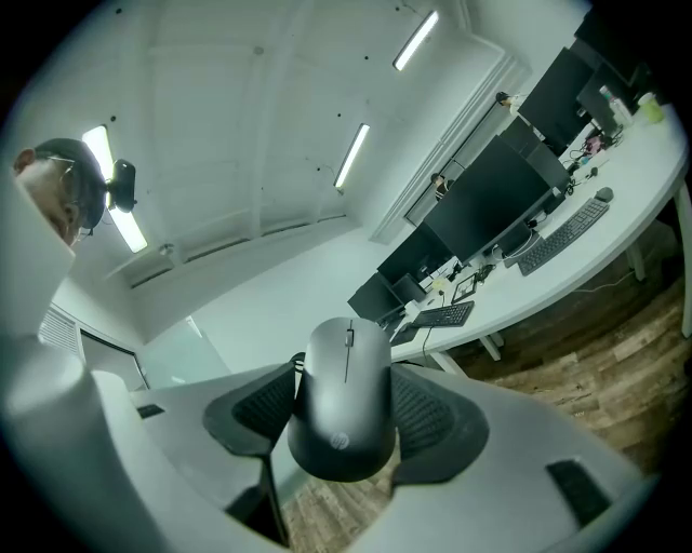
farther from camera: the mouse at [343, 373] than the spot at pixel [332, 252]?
No
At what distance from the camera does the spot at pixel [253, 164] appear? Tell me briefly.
The depth is 1.83 m.
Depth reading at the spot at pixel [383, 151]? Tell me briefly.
Depth: 3.05 m.
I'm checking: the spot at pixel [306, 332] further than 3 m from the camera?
No
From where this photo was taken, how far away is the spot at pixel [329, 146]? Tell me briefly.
Roughly 2.53 m.
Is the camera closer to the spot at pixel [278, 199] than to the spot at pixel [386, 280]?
No
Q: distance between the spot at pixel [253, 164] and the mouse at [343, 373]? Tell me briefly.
The distance is about 2.74 m.
